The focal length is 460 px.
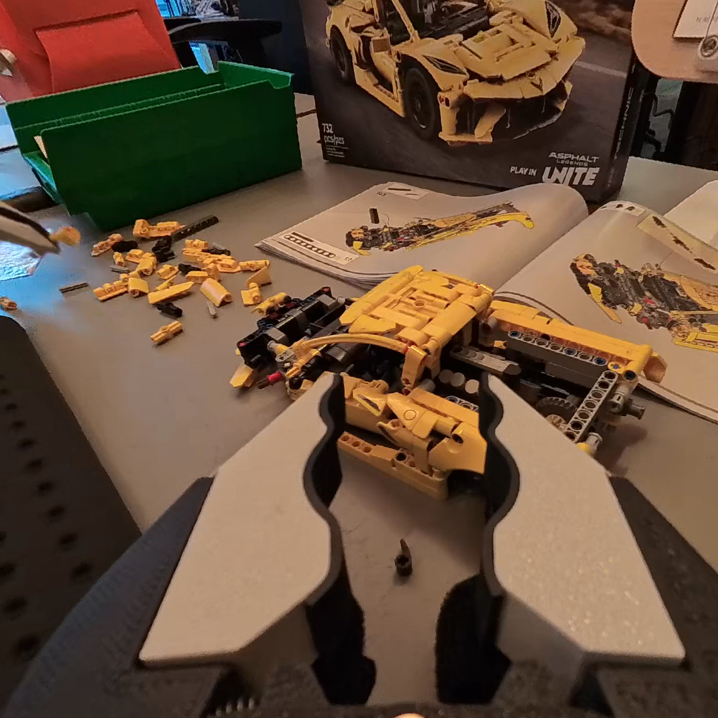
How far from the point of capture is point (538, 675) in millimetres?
51

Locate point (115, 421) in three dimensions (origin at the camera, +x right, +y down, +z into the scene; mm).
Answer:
(-152, 46, 315)

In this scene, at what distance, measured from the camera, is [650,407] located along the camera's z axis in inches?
9.79

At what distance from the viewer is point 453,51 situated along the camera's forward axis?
0.506m

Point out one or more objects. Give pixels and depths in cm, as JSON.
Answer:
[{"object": "open instruction booklet", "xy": [701, 330], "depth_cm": 28.9}, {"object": "half-built yellow car model", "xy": [438, 353], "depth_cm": 22.3}, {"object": "grey table", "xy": [153, 413], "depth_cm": 31.7}, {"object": "small dark pin", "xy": [404, 557], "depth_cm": 19.5}]

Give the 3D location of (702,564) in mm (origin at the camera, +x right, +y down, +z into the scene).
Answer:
(56, 33, 63)

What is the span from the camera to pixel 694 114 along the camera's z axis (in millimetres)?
1836

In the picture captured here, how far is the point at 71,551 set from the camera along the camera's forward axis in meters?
0.213

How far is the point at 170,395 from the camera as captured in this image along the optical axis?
330mm

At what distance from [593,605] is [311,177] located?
0.659m

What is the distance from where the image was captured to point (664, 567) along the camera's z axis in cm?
6.3

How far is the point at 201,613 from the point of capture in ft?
0.216

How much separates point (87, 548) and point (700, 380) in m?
0.338

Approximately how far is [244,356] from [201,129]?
38.0 centimetres
